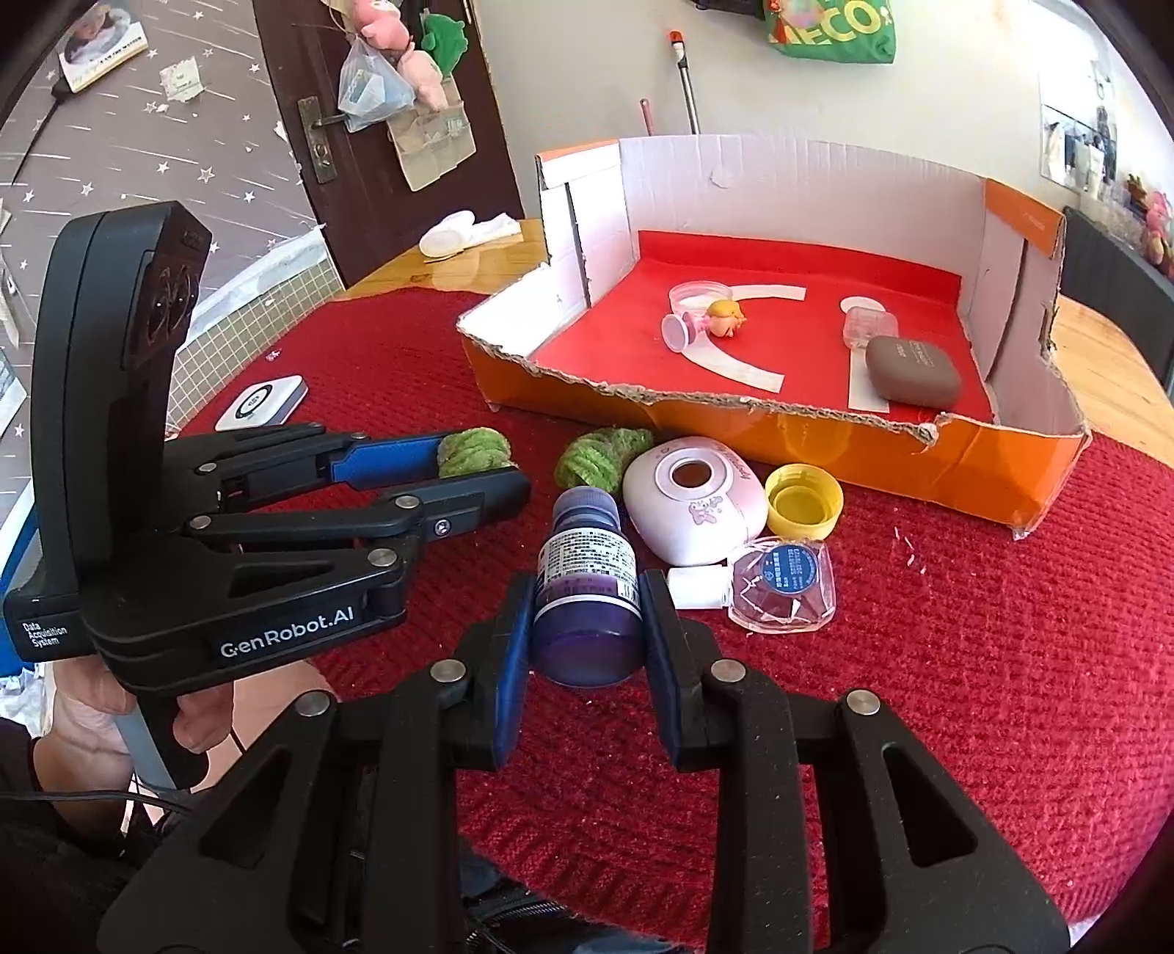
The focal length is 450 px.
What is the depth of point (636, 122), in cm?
108.6
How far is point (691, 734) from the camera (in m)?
0.065
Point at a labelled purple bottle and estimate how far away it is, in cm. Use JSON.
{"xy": [588, 588], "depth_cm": 10.1}
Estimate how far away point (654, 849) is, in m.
0.090
